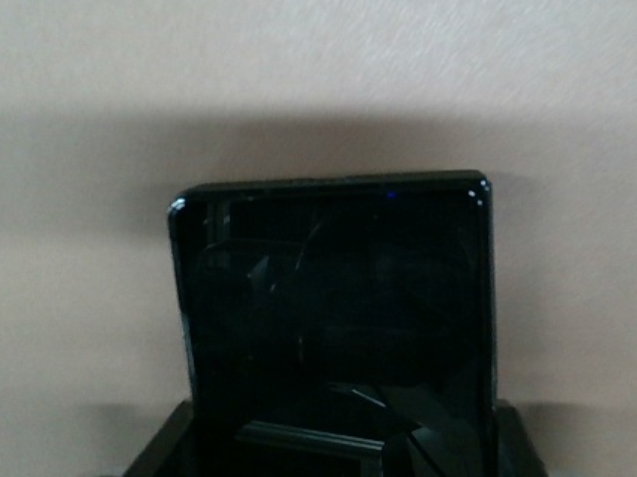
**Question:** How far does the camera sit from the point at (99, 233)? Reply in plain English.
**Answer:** Relative to the camera, the point at (99, 233) sits at a depth of 0.142 metres.

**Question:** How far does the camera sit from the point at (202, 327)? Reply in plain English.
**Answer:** Relative to the camera, the point at (202, 327) sits at a depth of 0.135 metres.

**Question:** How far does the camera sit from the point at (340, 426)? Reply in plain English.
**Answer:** Relative to the camera, the point at (340, 426) sits at a depth of 0.135 metres.

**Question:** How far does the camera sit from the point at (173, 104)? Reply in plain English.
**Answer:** Relative to the camera, the point at (173, 104) sits at a depth of 0.132 metres.

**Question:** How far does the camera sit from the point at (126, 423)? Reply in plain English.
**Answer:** Relative to the camera, the point at (126, 423) sits at a depth of 0.155 metres.

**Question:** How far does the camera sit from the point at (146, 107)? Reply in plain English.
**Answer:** Relative to the camera, the point at (146, 107) sits at a depth of 0.133 metres.

